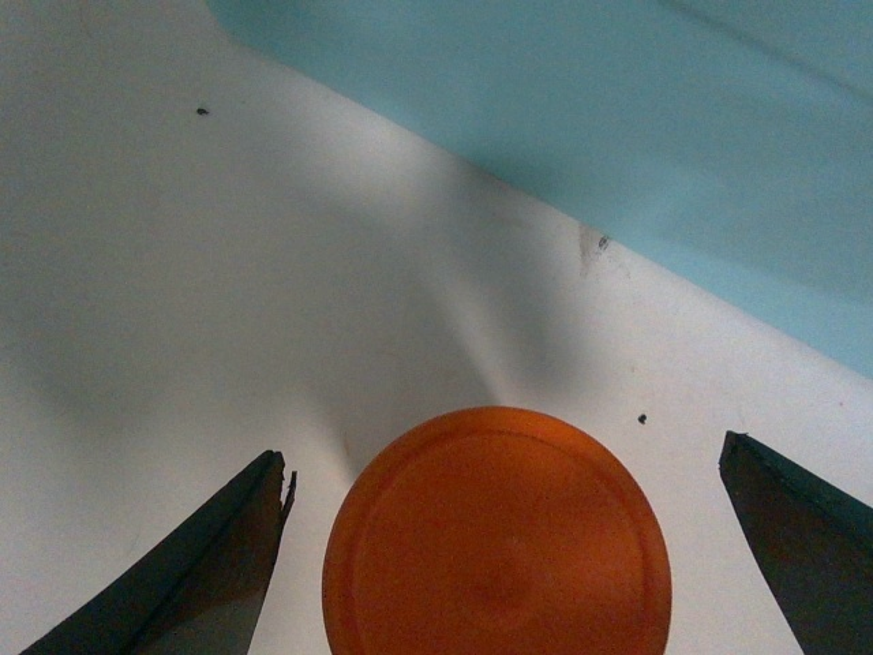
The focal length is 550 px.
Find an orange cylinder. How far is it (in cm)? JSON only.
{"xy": [498, 541], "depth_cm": 7.4}
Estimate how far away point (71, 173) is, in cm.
16.6
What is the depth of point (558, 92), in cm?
12.0
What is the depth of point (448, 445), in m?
0.077
